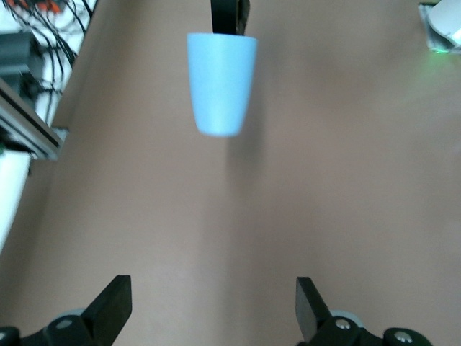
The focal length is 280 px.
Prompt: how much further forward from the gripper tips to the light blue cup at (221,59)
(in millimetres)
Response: Approximately 79 mm.

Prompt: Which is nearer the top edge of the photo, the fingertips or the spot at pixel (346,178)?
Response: The spot at pixel (346,178).

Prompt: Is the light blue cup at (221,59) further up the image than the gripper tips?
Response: Yes.

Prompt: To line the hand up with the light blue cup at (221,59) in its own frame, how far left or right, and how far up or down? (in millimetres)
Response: Right 1 mm / up 152 mm.

